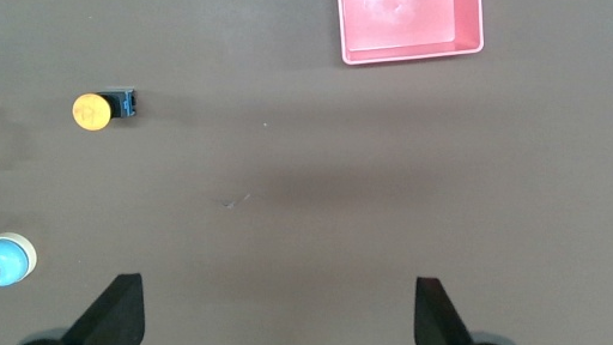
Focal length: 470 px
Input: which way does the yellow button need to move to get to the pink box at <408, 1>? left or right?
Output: right
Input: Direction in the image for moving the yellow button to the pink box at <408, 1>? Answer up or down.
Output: up
